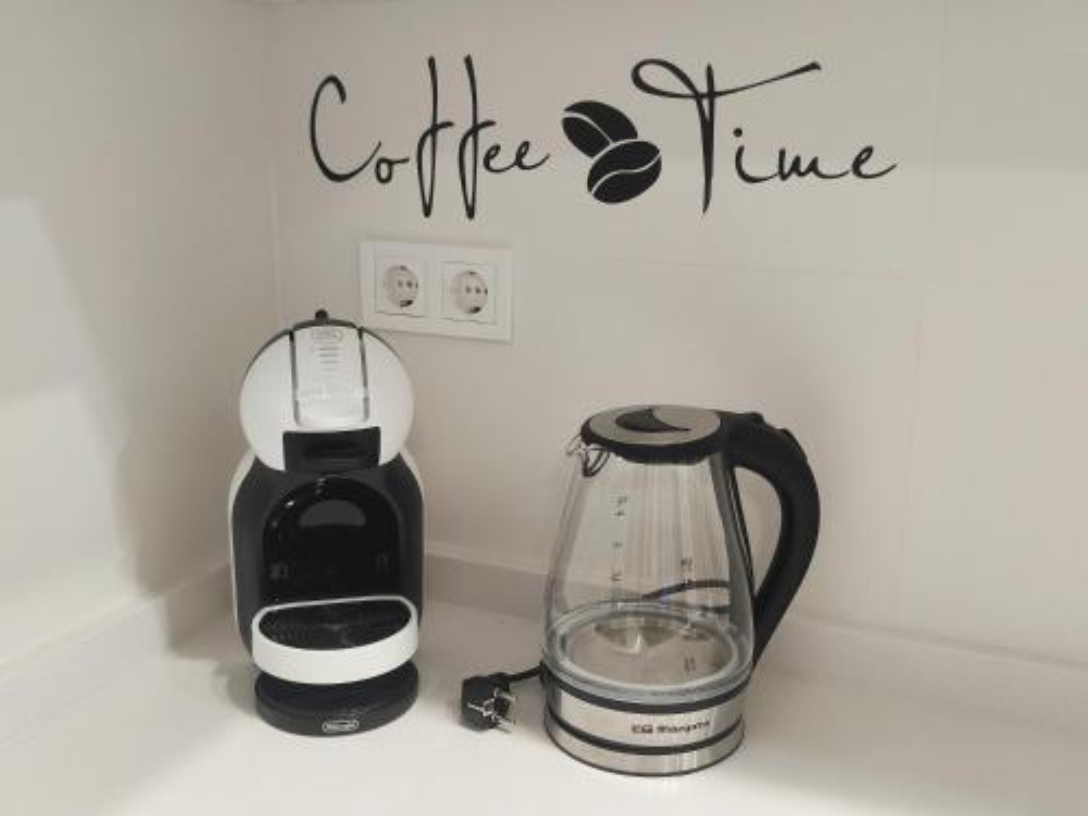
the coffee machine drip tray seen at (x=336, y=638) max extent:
0.12 m
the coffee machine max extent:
0.32 m
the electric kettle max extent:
0.28 m
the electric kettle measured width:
0.17 m
